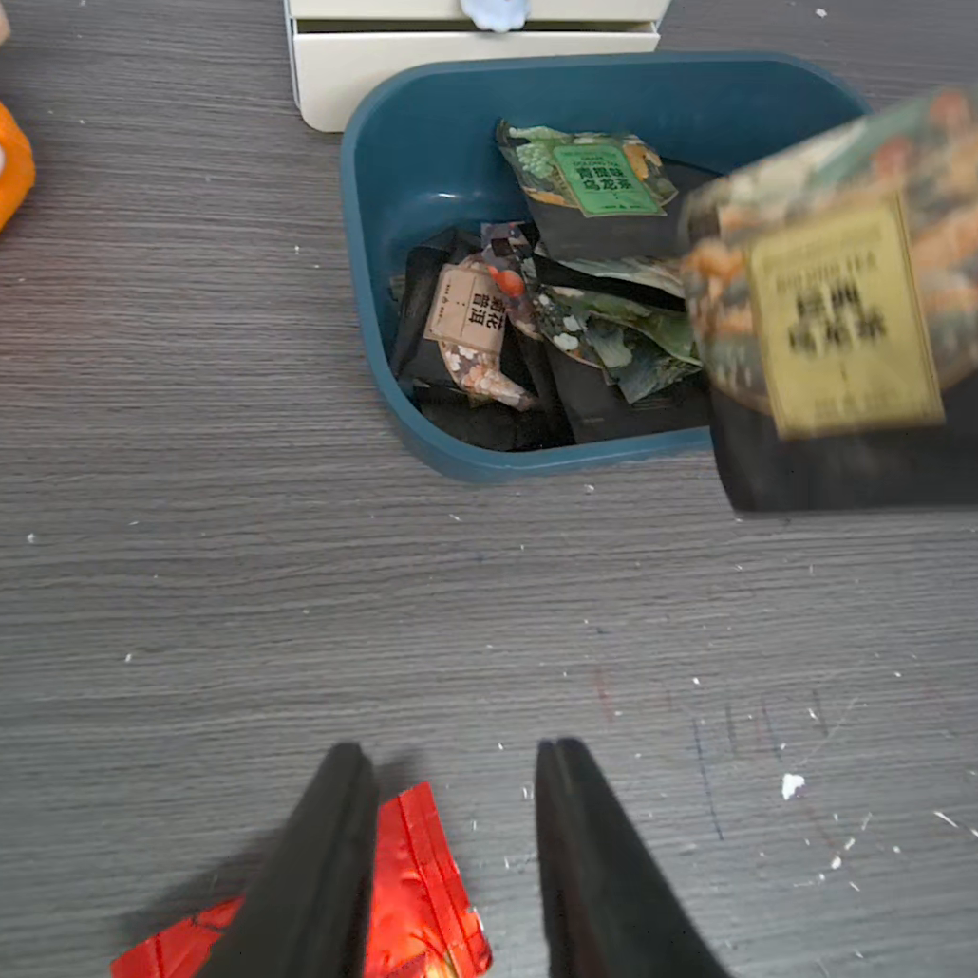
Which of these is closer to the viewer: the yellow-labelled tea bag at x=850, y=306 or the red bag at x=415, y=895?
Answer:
The yellow-labelled tea bag
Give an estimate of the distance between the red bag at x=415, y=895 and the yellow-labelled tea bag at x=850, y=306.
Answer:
~20.3 cm
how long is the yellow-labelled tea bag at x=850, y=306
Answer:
~4.9 cm
